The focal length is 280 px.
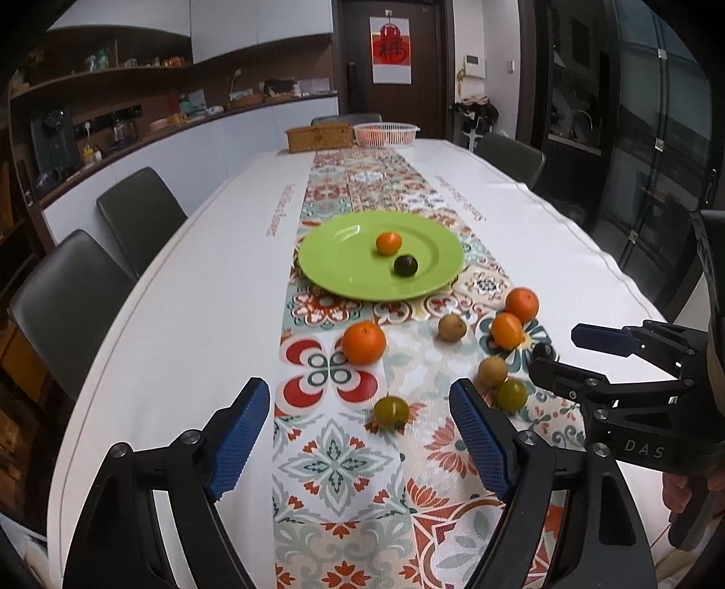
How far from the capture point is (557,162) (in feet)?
5.142

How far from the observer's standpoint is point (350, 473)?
0.182 m

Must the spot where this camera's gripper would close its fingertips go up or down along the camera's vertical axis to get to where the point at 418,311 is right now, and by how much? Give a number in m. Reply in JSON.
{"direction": "up", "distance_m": 0.031}

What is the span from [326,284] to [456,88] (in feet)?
7.975

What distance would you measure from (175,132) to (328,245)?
4.738ft

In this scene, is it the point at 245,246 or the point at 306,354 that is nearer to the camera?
the point at 306,354

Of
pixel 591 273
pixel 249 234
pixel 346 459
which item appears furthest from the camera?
pixel 249 234

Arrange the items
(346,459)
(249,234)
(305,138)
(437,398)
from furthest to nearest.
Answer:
(305,138)
(249,234)
(437,398)
(346,459)

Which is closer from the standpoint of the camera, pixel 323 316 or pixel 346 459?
pixel 346 459

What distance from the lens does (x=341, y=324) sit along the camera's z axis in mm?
294

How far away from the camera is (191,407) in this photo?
0.728ft

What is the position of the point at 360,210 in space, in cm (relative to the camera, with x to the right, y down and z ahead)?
(0.3, -18.4, 50.3)

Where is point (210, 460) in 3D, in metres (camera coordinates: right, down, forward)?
(-0.043, 0.044, 0.064)

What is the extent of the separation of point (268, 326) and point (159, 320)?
17.7cm

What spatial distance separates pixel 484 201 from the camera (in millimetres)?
535

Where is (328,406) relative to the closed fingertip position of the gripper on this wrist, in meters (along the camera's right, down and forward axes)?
(-0.026, 0.049, 0.095)

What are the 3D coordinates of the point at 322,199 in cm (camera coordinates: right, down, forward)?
(-7.8, -22.8, 55.3)

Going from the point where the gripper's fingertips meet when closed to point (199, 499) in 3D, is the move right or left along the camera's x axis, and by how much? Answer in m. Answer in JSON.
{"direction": "left", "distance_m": 0.039}

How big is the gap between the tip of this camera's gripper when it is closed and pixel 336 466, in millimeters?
104

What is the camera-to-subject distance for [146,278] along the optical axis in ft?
1.270

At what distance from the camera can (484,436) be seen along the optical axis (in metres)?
0.074

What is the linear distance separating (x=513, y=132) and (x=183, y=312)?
2.236m

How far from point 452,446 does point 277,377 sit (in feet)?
0.546

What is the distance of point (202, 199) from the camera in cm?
141.6

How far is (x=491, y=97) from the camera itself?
1.611m

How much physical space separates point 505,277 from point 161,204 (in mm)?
1204
